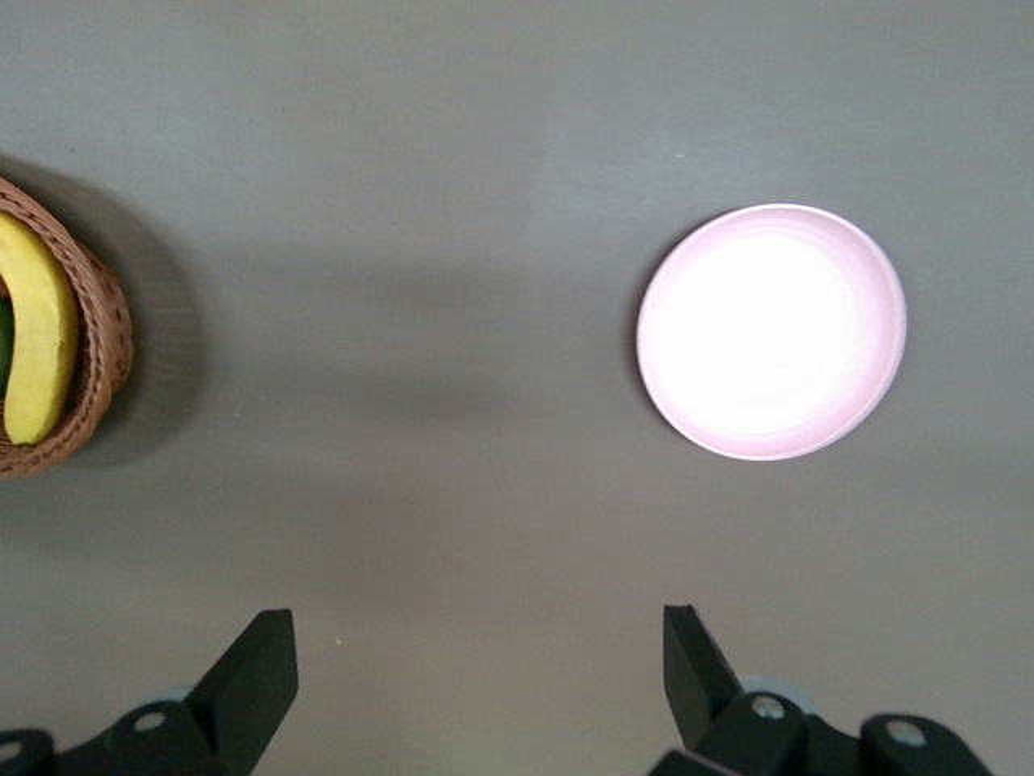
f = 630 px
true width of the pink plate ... 7.9 inches
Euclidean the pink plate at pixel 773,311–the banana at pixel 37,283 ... 22.2 inches
